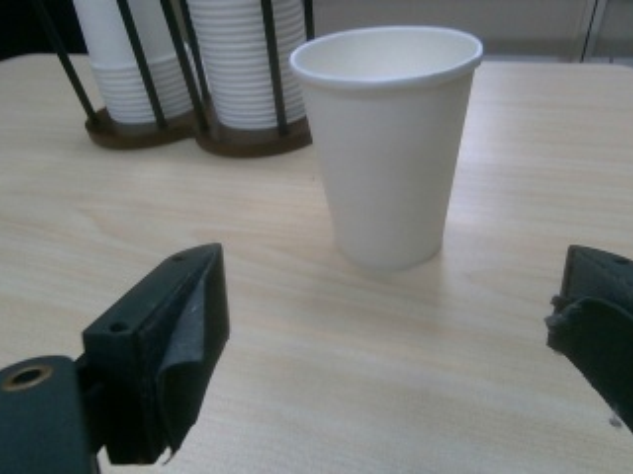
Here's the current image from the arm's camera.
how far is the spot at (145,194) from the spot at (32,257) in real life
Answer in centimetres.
7
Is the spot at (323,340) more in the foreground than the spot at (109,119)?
yes
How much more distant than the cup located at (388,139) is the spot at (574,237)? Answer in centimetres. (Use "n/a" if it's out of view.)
4
